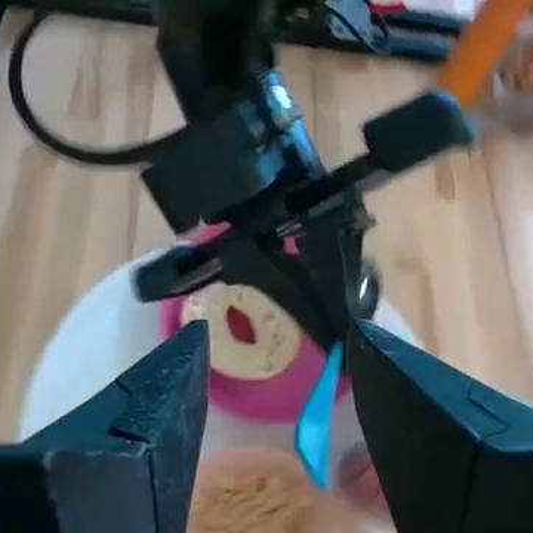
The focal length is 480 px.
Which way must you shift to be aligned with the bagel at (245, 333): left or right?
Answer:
left
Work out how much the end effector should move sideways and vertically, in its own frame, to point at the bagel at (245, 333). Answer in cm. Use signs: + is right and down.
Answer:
-1.3, 15.1
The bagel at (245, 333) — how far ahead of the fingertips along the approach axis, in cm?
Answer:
28.8
